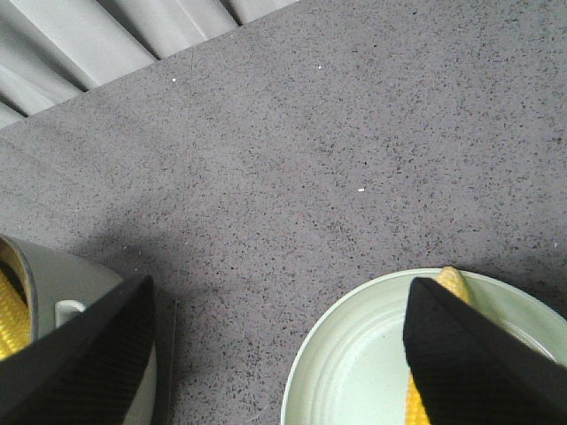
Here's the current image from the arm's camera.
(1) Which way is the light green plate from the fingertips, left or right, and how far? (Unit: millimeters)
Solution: 44 right
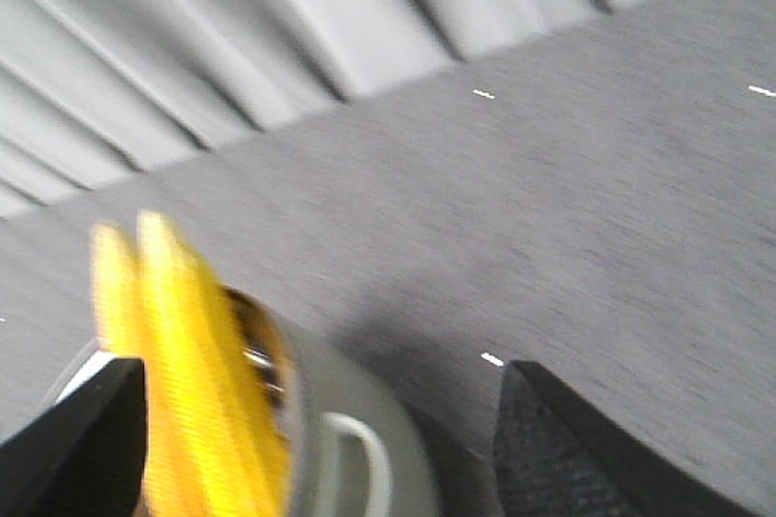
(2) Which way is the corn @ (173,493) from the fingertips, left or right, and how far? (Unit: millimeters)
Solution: 82 left
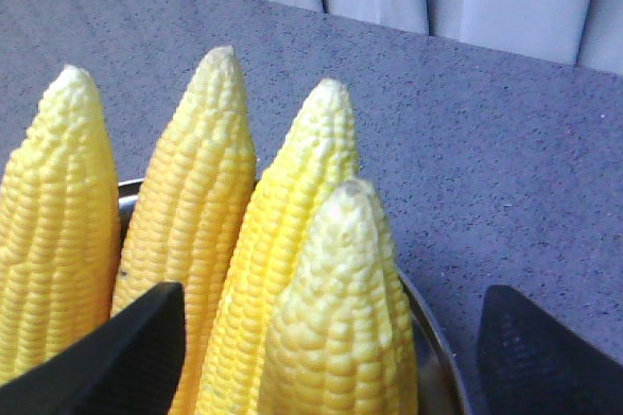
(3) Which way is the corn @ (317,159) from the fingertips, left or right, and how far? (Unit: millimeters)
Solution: 6 left
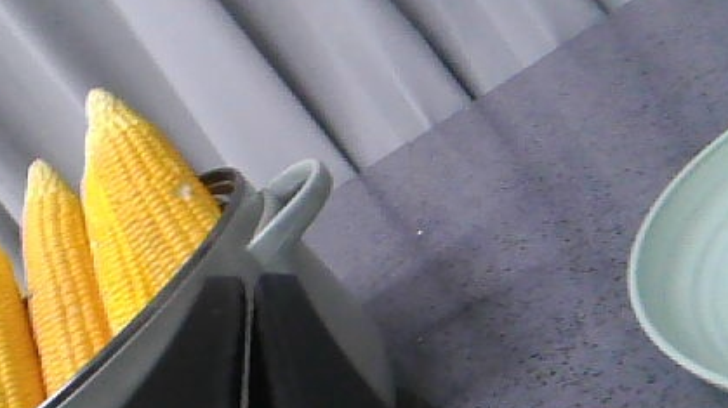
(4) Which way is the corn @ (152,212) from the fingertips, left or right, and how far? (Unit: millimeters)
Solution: 45 left
